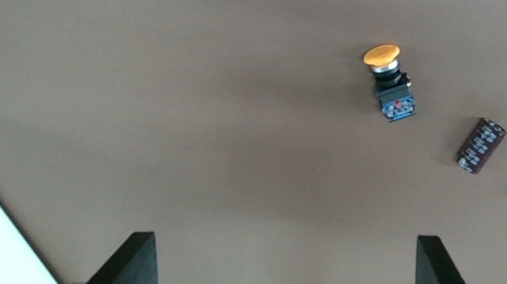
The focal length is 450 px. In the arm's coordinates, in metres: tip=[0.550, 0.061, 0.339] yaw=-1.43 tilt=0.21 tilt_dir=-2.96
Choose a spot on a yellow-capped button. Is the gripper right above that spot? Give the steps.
Yellow-capped button: at (379, 56)
Where the gripper would land: (303, 39)
Gap right in the picture ≈ 0.081 m
Gap up in the picture ≈ -0.014 m
Picture right, in the arm's axes = (cos(yaw), sin(yaw)) = (cos(-1.43), sin(-1.43)) = (0.140, -0.990)
Picture up, in the arm's axes = (-sin(yaw), cos(yaw)) = (0.990, 0.140)
Move = gap right × picture right + gap up × picture up = 0.081 × (0.140, -0.990) + (-0.014) × (0.990, 0.140) = (-0.003, -0.082) m
Goal = tip + move = (0.550, 0.061) + (-0.003, -0.082) = (0.547, -0.021) m
Distance to move = √((-0.003)² + (-0.082)²) = 0.082 m
Lined up (within 0.02 m)? 0.082 ≥ 0.02, so no
